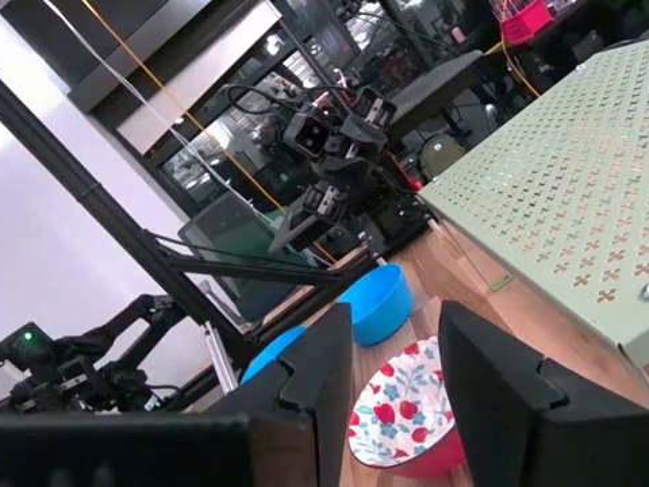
Forward gap along the tool axis between gripper tips and the bowl at (x=402, y=432)?
18.7 cm along the approach axis.
Is the bowl at (x=402, y=432) found on the right side of the jaws from the camera's view?
yep
What up/down adjustment of the end effector, in its own frame, centers it on the bowl at (x=402, y=432)?
It's 21.4 cm down.
